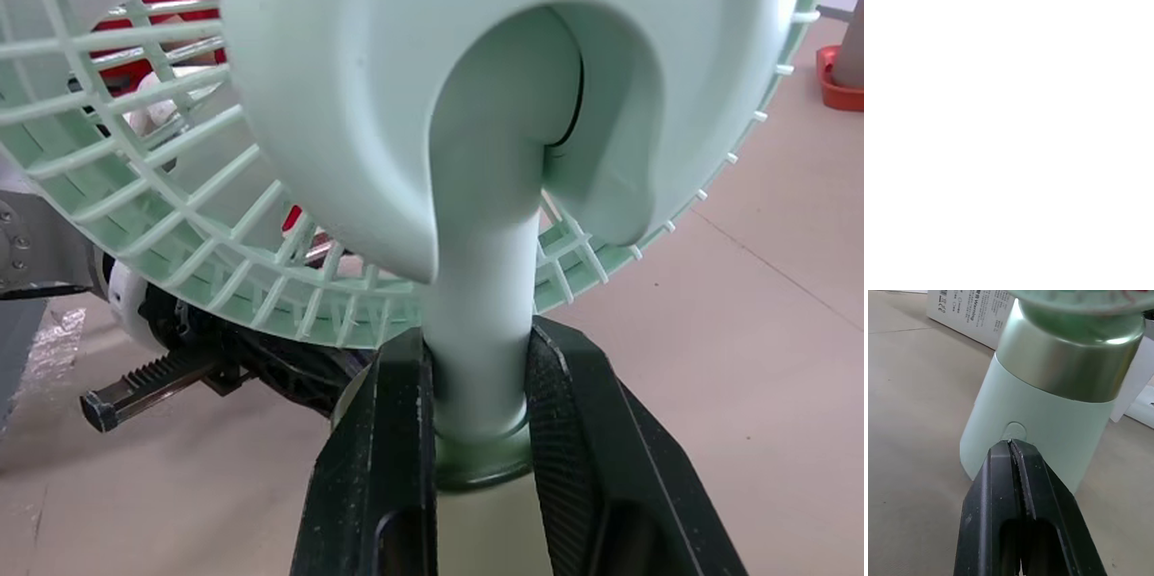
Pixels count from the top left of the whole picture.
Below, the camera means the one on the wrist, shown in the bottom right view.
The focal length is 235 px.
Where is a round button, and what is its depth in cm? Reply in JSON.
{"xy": [1014, 430], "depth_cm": 10.8}
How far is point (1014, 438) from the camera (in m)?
0.109
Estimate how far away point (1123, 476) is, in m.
0.169
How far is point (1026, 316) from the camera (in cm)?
9.3
